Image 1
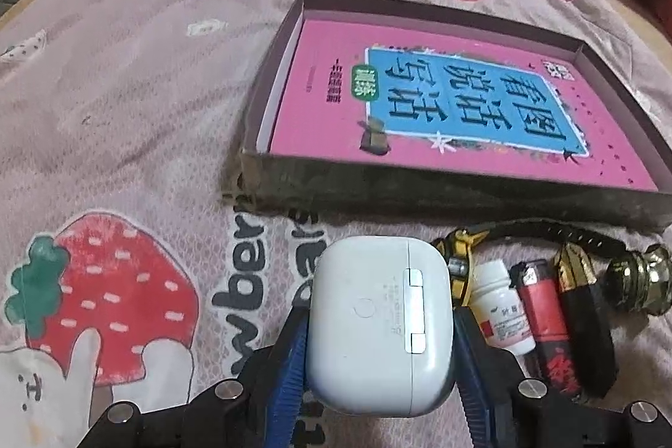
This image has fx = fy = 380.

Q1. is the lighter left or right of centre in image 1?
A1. Right

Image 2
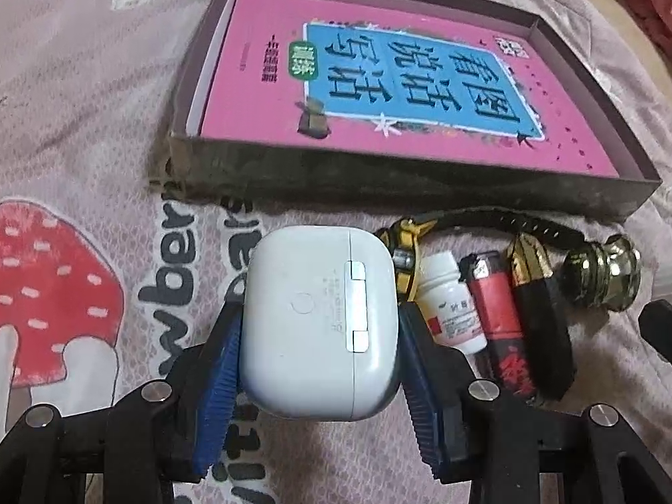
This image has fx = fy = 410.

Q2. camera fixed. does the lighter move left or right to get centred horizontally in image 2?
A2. Left

